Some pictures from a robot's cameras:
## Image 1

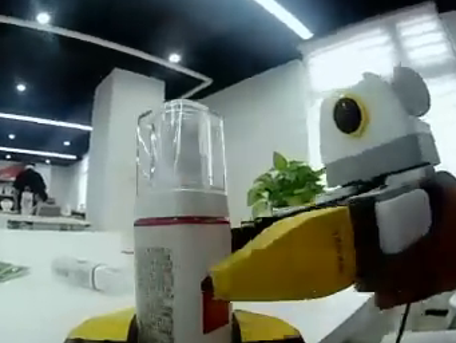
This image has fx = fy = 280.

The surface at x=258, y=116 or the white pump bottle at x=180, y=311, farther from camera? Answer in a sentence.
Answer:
Ranking the surface at x=258, y=116 and the white pump bottle at x=180, y=311 by depth, the farther comes out as the surface at x=258, y=116.
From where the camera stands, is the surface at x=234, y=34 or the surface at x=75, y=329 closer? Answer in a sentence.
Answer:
Looking at the surface at x=234, y=34 and the surface at x=75, y=329, what sits nearer the lens is the surface at x=75, y=329.
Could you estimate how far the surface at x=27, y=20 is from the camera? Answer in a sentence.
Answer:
From the look of it, the surface at x=27, y=20 is 1.84 m from the camera.
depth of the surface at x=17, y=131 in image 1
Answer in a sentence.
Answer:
Along the camera's viewing axis, the surface at x=17, y=131 in image 1 is 4.06 m out.
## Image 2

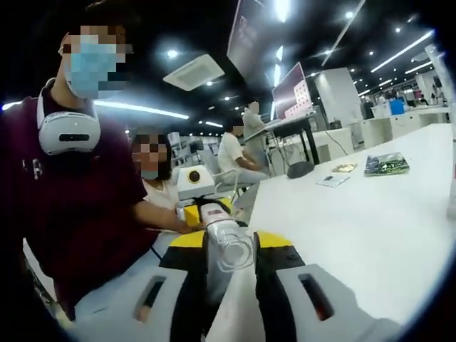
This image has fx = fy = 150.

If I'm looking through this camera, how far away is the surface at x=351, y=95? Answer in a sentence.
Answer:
The distance from the camera to the surface at x=351, y=95 is 3.03 m.
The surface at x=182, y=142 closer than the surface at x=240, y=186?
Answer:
no
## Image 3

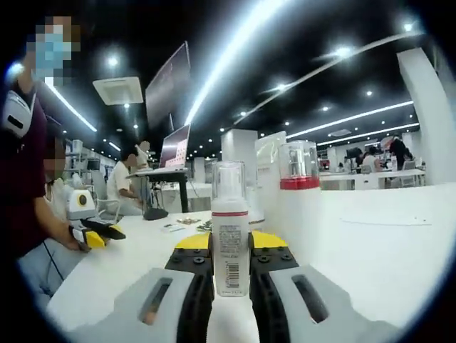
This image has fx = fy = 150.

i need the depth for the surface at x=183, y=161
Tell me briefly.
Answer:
The surface at x=183, y=161 is at a depth of 0.71 m.
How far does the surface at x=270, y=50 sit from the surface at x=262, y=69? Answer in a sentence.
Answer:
The direct distance between the surface at x=262, y=69 and the surface at x=270, y=50 works out to 0.53 m.
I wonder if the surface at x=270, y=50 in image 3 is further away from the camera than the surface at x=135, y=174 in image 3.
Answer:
yes
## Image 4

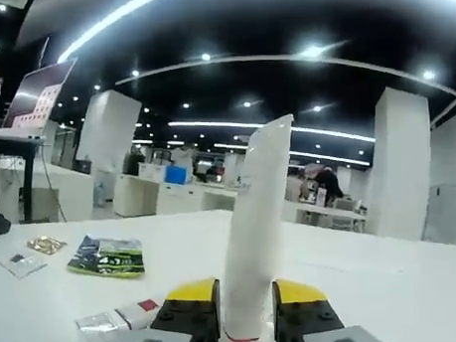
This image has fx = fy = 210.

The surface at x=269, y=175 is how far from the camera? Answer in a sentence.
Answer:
In camera coordinates, the surface at x=269, y=175 has a depth of 0.12 m.
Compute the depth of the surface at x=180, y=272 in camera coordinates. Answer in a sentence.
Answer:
From where the picture was taken, the surface at x=180, y=272 is about 0.28 m away.
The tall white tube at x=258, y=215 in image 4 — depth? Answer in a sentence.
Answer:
The estimated depth of the tall white tube at x=258, y=215 in image 4 from the camera is 0.11 m.
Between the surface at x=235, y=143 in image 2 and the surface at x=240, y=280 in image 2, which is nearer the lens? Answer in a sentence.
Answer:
Between the surface at x=240, y=280 in image 2 and the surface at x=235, y=143 in image 2, the one more in the foreground is the surface at x=240, y=280 in image 2.
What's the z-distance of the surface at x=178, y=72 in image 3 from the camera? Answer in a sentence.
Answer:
In camera coordinates, the surface at x=178, y=72 in image 3 has a depth of 0.66 m.
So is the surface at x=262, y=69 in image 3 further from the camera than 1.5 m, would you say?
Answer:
yes
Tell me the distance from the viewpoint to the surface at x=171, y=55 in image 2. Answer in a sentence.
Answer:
The distance from the camera to the surface at x=171, y=55 in image 2 comes out to 1.87 m.
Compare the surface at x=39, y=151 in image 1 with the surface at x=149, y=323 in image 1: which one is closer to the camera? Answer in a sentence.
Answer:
Looking at the surface at x=39, y=151 in image 1 and the surface at x=149, y=323 in image 1, the camera sits closer to the surface at x=149, y=323 in image 1.
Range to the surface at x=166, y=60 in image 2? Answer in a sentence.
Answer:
The depth of the surface at x=166, y=60 in image 2 is 1.95 m.
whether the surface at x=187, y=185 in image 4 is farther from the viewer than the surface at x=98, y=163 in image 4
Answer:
no
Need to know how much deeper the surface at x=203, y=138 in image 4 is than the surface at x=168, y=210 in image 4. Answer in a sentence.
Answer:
Along the optical axis, the surface at x=203, y=138 in image 4 lies beyond the surface at x=168, y=210 in image 4 by 2.23 m.
